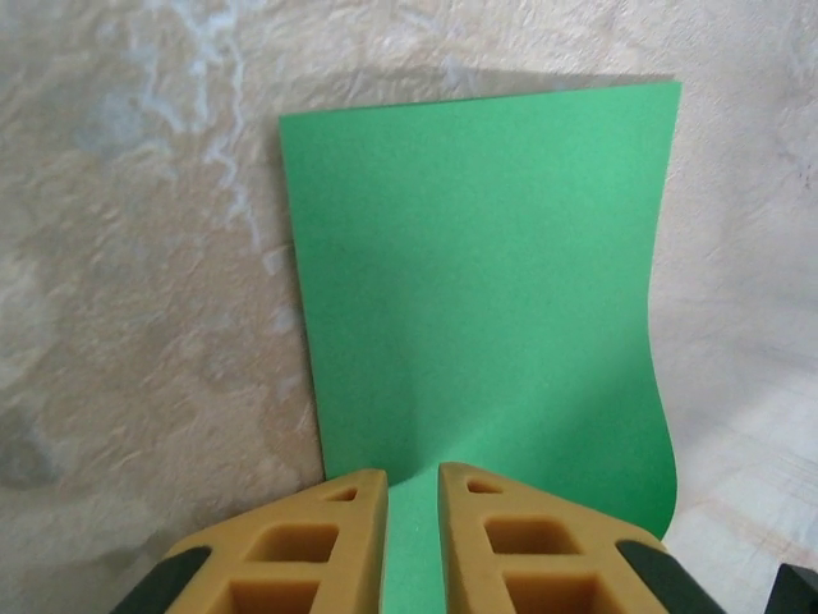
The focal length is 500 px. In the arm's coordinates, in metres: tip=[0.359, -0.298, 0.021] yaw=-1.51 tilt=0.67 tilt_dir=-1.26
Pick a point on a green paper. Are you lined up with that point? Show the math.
Green paper: at (476, 233)
Spot straight below the gripper: (401, 480)
Error right in the image ≈ 0.015 m
Error up in the image ≈ 0.046 m
Image right, in the arm's axes = (cos(yaw), sin(yaw)) = (cos(-1.51), sin(-1.51)) = (0.061, -0.998)
Image up, in the arm's axes = (-sin(yaw), cos(yaw)) = (0.998, 0.061)
Move = error right × image right + error up × image up = 0.015 × (0.061, -0.998) + 0.046 × (0.998, 0.061) = (0.047, -0.012) m
New position = tip + move = (0.359, -0.298) + (0.047, -0.012) = (0.406, -0.310) m
Length of the move = √(0.047² + (-0.012)²) = 0.049 m
Lined up (within 0.02 m)? 0.049 ≥ 0.02, so no
